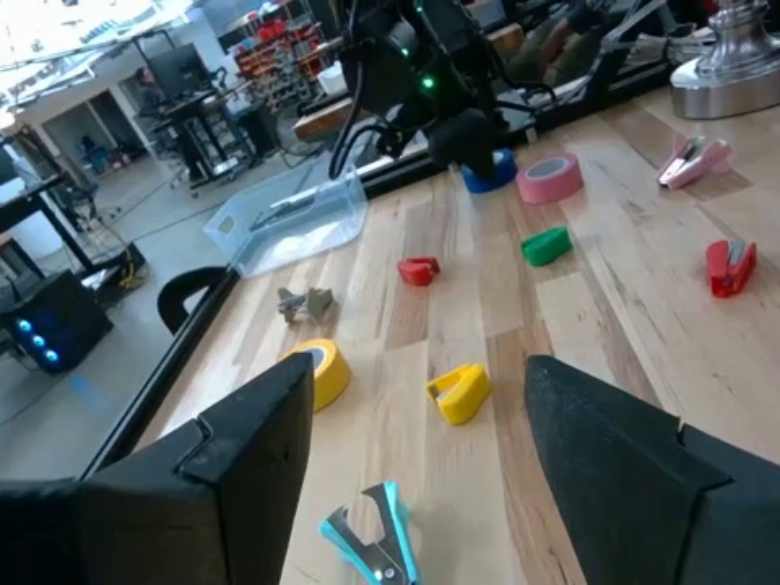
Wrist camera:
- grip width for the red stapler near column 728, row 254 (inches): 1.1
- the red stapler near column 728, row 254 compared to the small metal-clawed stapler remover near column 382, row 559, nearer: small metal-clawed stapler remover
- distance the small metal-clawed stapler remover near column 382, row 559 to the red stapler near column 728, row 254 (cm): 27.4
